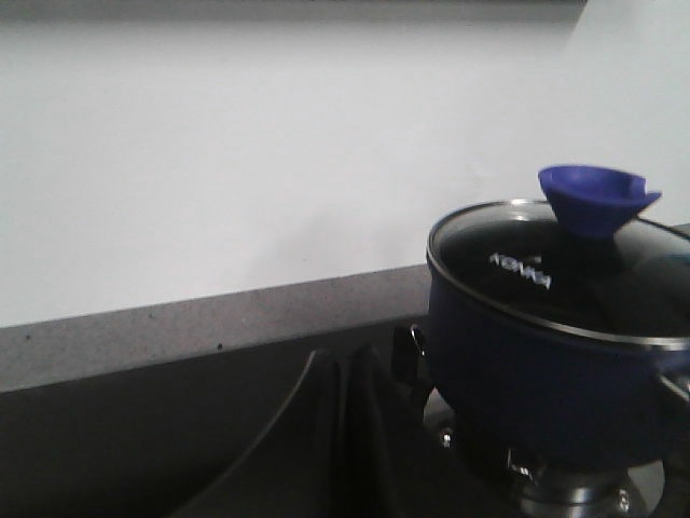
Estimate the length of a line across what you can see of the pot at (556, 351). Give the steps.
Actual size ≈ 15.7 cm
Edges: (557, 166), (557, 464)
Apparent size = 464 - 166 = 298 px
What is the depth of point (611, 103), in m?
0.604
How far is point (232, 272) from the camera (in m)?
0.525
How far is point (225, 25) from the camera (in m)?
0.432
